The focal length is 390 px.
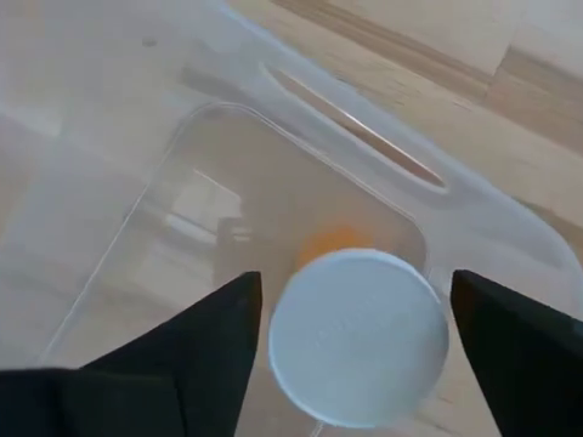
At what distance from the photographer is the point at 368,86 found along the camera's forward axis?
16.0 centimetres

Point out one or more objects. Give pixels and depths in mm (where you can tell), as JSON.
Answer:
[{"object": "white-capped orange medicine bottle", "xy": [352, 334], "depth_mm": 97}, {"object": "clear plastic bin", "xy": [499, 231]}]

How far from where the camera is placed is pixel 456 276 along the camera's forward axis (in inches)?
3.95

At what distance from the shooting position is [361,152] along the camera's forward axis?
0.163 metres

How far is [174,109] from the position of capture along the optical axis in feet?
0.547

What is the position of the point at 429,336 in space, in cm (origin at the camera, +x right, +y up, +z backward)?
(3.4, -2.9, -9.4)

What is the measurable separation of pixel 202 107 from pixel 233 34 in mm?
32

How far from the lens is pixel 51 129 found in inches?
6.74

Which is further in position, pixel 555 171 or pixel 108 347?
pixel 108 347

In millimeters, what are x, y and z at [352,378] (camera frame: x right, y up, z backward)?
(16, -40, -99)

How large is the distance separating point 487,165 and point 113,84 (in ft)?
0.523

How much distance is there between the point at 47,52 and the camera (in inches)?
6.62

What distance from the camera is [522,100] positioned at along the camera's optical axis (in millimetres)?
156

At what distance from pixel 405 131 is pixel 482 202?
0.045 metres

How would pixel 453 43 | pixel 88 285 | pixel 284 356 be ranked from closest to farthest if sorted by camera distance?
pixel 284 356 → pixel 453 43 → pixel 88 285

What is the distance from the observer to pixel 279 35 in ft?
0.527

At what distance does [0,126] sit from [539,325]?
0.668 feet

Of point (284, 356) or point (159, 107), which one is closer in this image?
point (284, 356)
